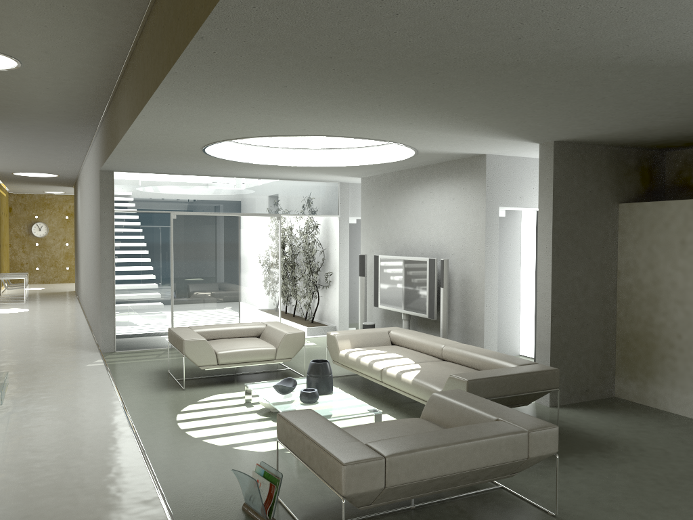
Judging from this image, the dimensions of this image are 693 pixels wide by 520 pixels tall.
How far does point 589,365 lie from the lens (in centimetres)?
636

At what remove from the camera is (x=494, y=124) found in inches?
205

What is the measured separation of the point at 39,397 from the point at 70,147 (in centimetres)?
564

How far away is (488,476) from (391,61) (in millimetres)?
2487

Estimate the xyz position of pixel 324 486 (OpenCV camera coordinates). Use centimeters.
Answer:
(-15, 157, 415)

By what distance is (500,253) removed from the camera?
7.32 metres

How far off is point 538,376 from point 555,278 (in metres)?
1.32

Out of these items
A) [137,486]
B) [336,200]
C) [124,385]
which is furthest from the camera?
[336,200]

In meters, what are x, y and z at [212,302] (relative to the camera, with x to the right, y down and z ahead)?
(-2.13, 0.69, 9.59)

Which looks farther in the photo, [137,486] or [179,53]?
[137,486]

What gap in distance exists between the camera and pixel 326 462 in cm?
321

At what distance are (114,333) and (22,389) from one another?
7.45ft

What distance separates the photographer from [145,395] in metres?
6.51

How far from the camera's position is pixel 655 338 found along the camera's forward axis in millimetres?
6092

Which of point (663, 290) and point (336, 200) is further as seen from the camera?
point (336, 200)

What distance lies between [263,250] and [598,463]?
6.50 m

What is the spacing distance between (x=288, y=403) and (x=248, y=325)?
8.25 ft

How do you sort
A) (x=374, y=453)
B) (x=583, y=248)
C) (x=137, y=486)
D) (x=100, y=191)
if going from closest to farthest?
(x=374, y=453) < (x=137, y=486) < (x=583, y=248) < (x=100, y=191)

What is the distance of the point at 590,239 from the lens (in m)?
6.30

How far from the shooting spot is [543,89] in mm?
3945

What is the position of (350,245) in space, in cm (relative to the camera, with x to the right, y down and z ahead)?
(8, -26, 1089)

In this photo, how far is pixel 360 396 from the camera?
6.52 m

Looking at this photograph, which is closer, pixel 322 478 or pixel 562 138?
pixel 322 478
